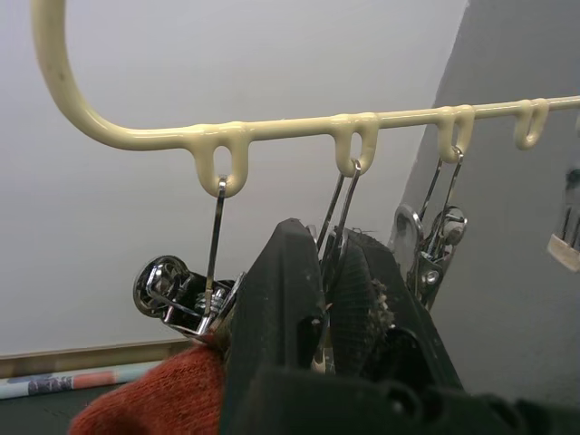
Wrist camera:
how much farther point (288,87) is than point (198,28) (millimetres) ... 99
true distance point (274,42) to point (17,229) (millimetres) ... 543
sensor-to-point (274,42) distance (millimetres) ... 570
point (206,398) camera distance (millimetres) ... 82
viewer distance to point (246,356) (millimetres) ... 63
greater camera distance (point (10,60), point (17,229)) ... point (17,229)
